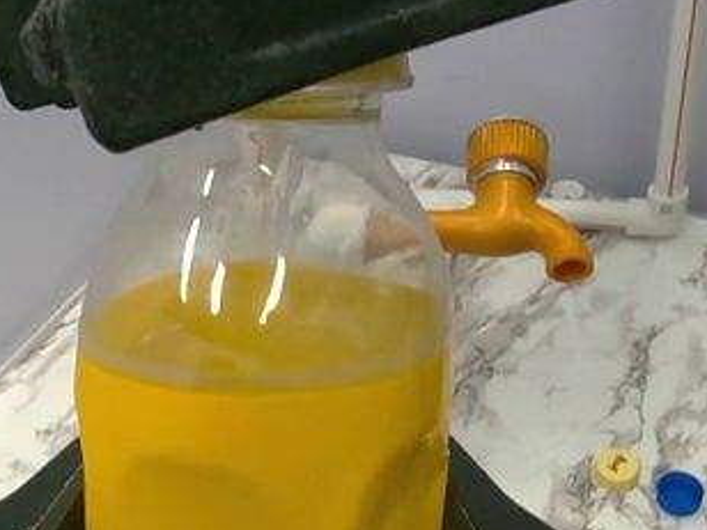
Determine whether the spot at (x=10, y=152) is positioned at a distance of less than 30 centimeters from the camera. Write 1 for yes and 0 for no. 0
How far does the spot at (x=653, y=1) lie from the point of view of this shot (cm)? Roughly 78.7 centimeters
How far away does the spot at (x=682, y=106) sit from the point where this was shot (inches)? Roughly 29.1 inches
